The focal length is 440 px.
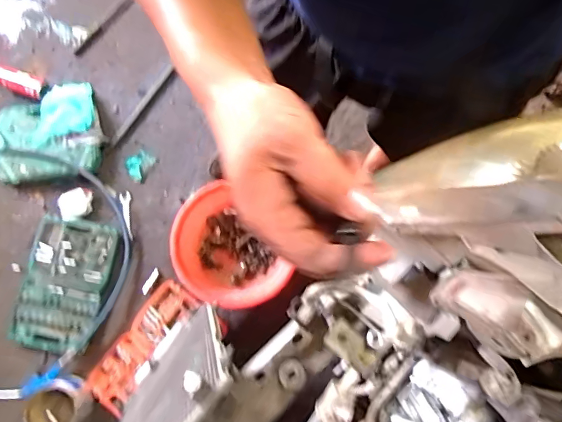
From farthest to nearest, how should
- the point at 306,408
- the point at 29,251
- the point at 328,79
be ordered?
the point at 29,251 > the point at 306,408 > the point at 328,79

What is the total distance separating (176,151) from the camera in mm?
1499

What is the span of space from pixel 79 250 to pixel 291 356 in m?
0.88

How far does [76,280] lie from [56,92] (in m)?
0.64

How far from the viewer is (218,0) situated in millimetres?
325

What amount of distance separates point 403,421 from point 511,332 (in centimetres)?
24.2

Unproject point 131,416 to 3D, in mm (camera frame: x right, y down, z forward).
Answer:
(-345, 477, 1057)

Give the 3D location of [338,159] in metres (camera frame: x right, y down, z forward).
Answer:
(0.034, -0.030, 0.256)

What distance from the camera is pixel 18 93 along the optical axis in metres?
1.52

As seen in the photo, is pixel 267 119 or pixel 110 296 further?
pixel 110 296

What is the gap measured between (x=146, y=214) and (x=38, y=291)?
0.38 m

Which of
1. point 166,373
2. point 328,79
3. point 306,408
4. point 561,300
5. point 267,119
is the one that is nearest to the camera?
point 267,119

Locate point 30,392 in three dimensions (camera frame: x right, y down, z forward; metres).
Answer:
(-0.707, 0.514, 1.305)

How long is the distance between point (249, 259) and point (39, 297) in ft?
2.10

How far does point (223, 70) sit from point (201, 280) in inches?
44.09

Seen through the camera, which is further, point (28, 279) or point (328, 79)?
point (28, 279)

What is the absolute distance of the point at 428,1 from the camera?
365 mm

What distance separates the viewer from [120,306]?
1381mm

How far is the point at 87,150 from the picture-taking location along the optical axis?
1465mm

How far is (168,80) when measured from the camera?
1.54m

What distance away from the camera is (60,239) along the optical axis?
141.5 centimetres

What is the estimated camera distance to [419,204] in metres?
0.45
